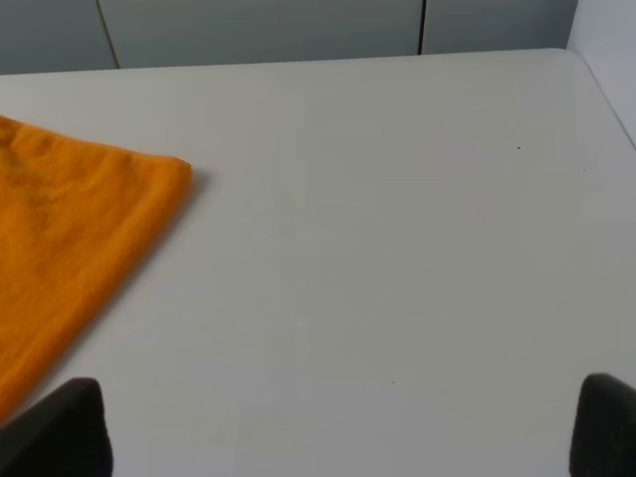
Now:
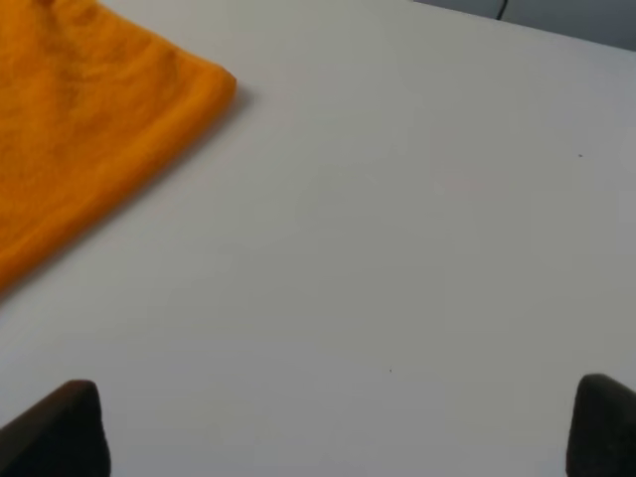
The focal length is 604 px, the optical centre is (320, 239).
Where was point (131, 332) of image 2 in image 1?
[141, 415]
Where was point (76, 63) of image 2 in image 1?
[41, 189]
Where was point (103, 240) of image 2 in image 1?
[98, 339]
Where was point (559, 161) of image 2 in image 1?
[504, 158]
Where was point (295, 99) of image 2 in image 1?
[249, 168]
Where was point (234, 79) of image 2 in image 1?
[188, 165]
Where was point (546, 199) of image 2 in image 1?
[500, 194]
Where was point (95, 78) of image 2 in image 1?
[62, 197]
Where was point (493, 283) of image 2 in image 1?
[471, 282]
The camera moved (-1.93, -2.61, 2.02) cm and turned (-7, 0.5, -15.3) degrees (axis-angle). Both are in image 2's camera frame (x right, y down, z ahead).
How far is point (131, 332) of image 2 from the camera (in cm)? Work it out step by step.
In image 1: (141, 415)
Lens distortion: small
With the camera's turn undone = (141, 415) rotated by (7, -0.5, 15.3) degrees = (110, 286)
Disparity in y = 286 - 332 = -46 px
Pixels from centre = 286 - 239 = 47 px
Depth = (focal length * move down - pixels from centre * move ahead) / disparity = (604 * (-2.61) - 47 * 2.02) / (-46) = (-1576.44 - 94.94) / (-46) = -1671.38 / (-46) = 36.3 cm
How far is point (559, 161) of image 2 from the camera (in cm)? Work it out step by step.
In image 1: (504, 158)
Lens distortion: small
With the camera's turn undone = (504, 158) rotated by (7, -0.5, 15.3) degrees = (527, 135)
Disparity in x = 527 - 559 = -32 px
Pixels from centre = 527 - 320 = 207 px
Depth = (focal length * move right - pixels from centre * move ahead) / disparity = (604 * (-1.93) - 207 * 2.02) / (-32) = (-1165.72 - 418.14) / (-32) = -1583.86 / (-32) = 49.5 cm
